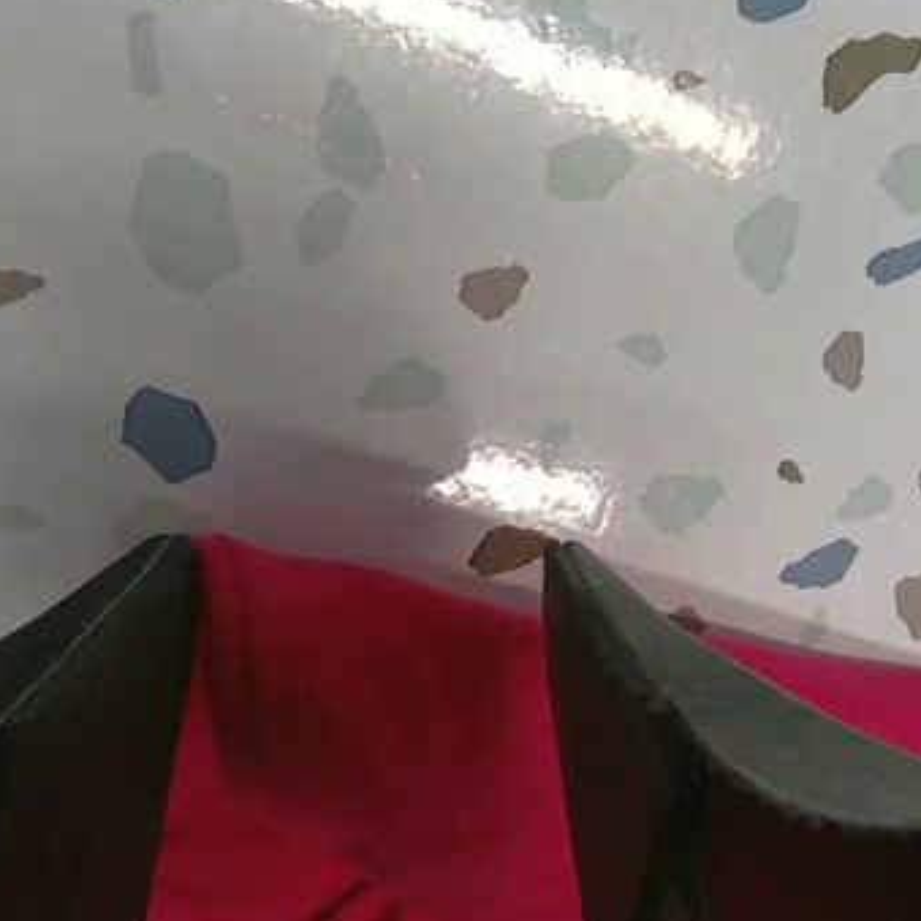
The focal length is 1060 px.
[request] how far the cloth at (x=368, y=870) from gripper fingers
[reply] around 6.3 cm
